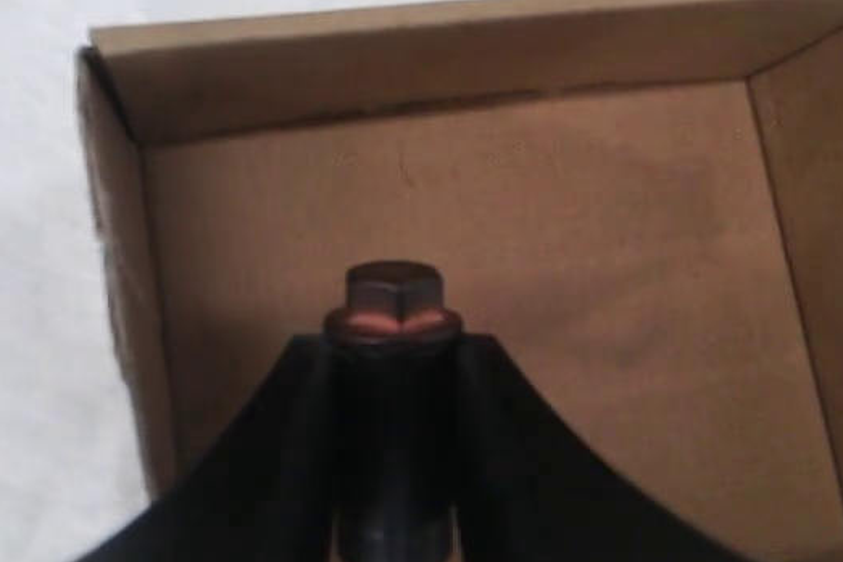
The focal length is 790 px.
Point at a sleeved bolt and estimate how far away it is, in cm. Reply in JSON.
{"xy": [394, 461], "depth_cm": 10.5}
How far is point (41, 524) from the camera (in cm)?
15.0
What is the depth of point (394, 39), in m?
0.131
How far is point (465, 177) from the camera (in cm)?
17.6
